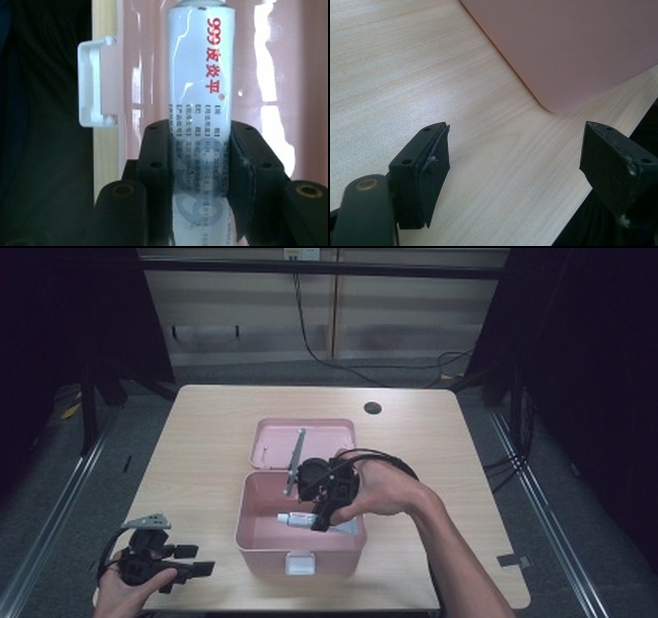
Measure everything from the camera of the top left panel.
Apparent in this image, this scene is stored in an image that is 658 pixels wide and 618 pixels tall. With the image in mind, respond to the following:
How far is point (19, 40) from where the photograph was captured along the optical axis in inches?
13.17

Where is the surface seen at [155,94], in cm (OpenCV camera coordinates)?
(-0.7, -2.5, 25.2)

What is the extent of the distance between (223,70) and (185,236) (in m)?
0.055

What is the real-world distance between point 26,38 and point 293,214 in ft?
1.145

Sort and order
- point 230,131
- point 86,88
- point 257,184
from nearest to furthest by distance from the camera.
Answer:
1. point 257,184
2. point 230,131
3. point 86,88

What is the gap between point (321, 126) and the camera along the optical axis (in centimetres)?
24.3

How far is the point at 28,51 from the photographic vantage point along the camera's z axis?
0.335m

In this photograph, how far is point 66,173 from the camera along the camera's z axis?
331 mm

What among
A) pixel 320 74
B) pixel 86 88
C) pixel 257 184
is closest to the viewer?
pixel 257 184

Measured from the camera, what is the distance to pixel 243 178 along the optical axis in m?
0.081

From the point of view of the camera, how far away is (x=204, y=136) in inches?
3.63

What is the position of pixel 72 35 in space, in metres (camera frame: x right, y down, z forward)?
(-0.104, -0.101, 0.338)

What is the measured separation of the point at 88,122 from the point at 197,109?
0.277 ft

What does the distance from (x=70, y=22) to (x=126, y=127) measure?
0.249 m

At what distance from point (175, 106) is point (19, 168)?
0.300 m

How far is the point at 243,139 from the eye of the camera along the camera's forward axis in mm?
91

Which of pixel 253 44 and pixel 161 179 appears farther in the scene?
pixel 253 44

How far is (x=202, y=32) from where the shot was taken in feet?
0.287

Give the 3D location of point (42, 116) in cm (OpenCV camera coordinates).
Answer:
(-13.9, -0.7, 33.6)

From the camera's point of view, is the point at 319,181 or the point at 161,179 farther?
the point at 319,181

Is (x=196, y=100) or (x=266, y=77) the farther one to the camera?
(x=266, y=77)

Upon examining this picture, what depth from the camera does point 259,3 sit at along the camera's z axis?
0.245 metres

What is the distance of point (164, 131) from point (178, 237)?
3.5 centimetres
